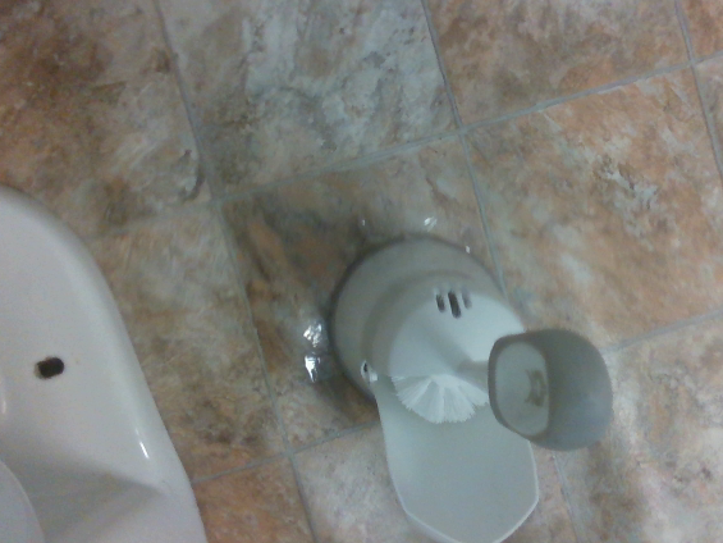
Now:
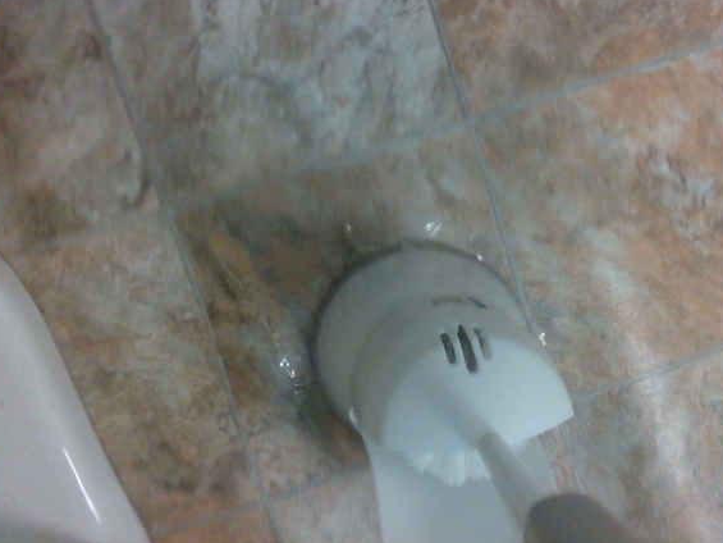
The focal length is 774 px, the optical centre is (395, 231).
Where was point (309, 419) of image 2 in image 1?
[326, 381]
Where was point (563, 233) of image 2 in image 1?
[535, 229]
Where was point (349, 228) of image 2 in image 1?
[364, 222]
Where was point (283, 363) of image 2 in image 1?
[306, 334]
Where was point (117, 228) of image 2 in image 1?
[176, 221]
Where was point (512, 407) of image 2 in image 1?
[489, 338]
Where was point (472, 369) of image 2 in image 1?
[456, 315]
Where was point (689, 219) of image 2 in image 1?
[636, 220]
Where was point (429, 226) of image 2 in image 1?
[427, 220]
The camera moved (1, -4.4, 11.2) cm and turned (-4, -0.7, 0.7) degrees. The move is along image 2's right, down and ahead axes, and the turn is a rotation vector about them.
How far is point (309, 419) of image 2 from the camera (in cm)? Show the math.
Match in image 1: (326, 381)
Lens distortion: small
With the camera's turn undone = (326, 381) rotated by (4, 0.7, -0.7) degrees = (338, 326)
Parallax in y = 326 - 419 = -93 px
Pixels from centre = 326 - 231 = 95 px
Depth = (focal length · move down - pixels from centre · move ahead) / parallax = (774 · (-4.4) - 95 · 11.2) / (-93) = (-3405.6 - 1064) / (-93) = -4469.6 / (-93) = 48.1 cm
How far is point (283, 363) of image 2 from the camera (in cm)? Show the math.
Match in image 1: (306, 334)
Lens distortion: small
With the camera's turn undone = (306, 334) rotated by (4, 0.7, -0.7) degrees = (317, 280)
Parallax in y = 280 - 363 = -83 px
Pixels from centre = 280 - 231 = 49 px
Depth = (focal length · move down - pixels from centre · move ahead) / parallax = (774 · (-4.4) - 49 · 11.2) / (-83) = (-3405.6 - 548.8) / (-83) = -3954.4 / (-83) = 47.6 cm
